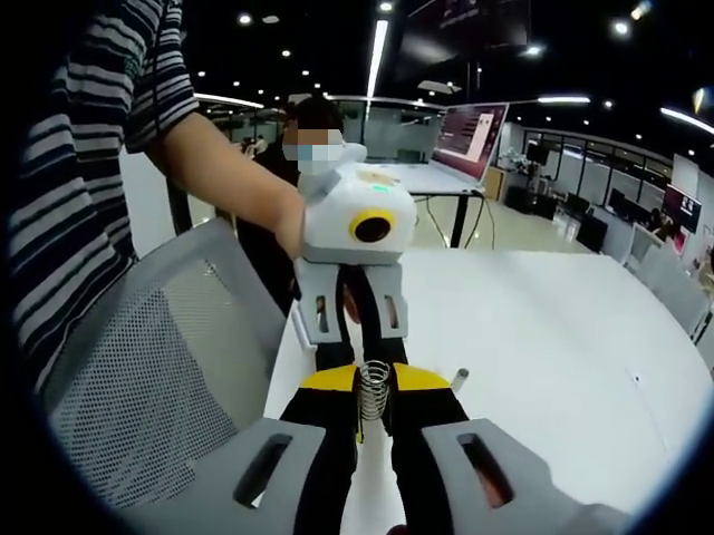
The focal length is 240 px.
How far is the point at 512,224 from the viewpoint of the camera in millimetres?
3379

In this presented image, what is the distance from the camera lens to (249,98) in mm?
4010

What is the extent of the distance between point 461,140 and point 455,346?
1.940 feet

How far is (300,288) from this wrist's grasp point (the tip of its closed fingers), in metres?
0.073

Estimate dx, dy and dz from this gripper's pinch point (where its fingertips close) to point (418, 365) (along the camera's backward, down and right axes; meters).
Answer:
(-0.144, 0.063, 0.062)

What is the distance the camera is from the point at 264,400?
0.757 ft

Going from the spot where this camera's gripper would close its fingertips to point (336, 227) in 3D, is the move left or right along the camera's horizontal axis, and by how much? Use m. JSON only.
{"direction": "left", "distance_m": 0.022}

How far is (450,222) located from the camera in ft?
9.284

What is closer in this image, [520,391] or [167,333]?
[167,333]

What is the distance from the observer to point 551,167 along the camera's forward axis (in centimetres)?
362.0

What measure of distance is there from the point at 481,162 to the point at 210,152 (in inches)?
22.48

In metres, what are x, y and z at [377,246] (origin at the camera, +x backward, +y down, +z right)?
(-0.160, -0.012, 0.008)

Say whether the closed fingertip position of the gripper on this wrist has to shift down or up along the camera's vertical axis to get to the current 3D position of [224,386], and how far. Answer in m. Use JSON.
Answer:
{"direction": "down", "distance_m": 0.066}

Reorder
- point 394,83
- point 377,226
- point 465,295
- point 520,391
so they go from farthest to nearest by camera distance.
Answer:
point 394,83, point 465,295, point 520,391, point 377,226

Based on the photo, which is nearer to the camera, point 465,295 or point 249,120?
point 465,295

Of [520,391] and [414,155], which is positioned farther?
[414,155]

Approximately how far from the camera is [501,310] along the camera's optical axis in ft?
1.184

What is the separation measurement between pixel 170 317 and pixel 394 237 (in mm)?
215

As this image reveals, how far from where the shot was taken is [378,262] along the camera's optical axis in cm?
17.9

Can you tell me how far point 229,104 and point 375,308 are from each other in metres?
6.303

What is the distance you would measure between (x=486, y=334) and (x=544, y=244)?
3533 mm

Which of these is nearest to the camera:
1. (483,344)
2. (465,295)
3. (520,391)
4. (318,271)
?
(318,271)

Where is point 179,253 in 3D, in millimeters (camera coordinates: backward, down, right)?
(-188, -11, -192)

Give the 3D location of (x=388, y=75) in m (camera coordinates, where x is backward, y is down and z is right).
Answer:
(-3.810, -4.013, 0.492)

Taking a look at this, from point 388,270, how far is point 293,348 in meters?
0.181

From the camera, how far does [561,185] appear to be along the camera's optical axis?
3.530 metres

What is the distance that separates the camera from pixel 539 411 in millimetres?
186
